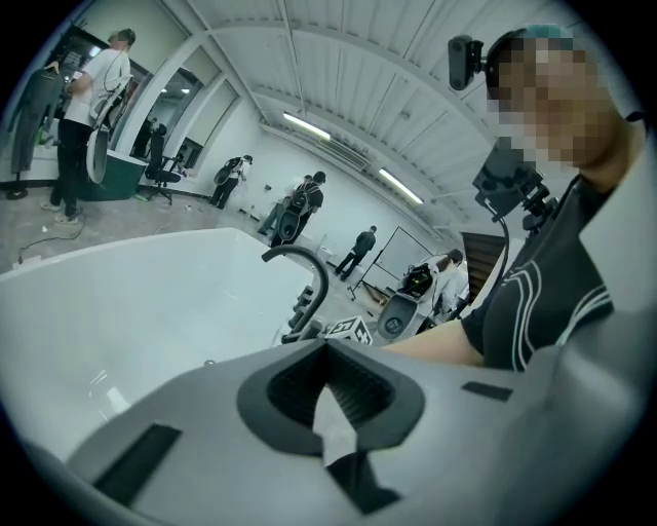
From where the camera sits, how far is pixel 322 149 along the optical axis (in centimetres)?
332.5

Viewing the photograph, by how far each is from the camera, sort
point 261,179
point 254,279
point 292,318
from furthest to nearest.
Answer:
point 261,179 → point 254,279 → point 292,318

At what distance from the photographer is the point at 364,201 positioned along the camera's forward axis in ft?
12.89

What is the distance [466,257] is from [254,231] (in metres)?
5.06

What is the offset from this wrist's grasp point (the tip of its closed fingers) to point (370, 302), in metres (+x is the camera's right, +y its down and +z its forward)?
(0.977, 0.824, 3.215)

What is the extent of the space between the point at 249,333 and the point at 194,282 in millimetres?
459

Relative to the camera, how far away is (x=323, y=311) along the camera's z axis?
1.92m

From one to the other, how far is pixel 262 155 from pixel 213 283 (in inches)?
167.58

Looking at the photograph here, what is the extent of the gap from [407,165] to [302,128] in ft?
8.49

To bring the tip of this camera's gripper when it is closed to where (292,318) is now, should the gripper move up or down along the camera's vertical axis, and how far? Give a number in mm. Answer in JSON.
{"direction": "down", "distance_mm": 141}

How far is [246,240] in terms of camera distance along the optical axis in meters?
1.08

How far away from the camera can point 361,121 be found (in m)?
2.06

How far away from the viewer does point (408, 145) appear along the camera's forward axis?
1.99 m

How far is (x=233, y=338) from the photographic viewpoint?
77.4 cm

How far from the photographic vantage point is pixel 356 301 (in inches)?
116.24

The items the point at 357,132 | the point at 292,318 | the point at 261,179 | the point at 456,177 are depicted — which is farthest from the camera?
the point at 261,179

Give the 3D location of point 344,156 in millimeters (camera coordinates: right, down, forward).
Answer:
(424, -2453, 3133)

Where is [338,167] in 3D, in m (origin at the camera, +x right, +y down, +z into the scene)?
(0.328, -2.540, 3.730)

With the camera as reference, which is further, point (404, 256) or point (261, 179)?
point (261, 179)

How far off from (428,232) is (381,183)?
199.4 centimetres

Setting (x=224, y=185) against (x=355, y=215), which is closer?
(x=224, y=185)

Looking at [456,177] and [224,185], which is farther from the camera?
[224,185]

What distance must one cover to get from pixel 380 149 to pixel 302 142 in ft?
6.75

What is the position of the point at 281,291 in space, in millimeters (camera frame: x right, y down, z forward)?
(-325, 206, 1108)

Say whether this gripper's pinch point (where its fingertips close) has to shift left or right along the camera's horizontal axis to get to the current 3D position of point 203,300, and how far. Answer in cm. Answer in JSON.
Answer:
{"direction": "left", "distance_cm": 78.3}

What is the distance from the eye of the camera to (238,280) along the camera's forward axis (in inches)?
41.53

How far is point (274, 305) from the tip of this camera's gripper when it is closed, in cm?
109.4
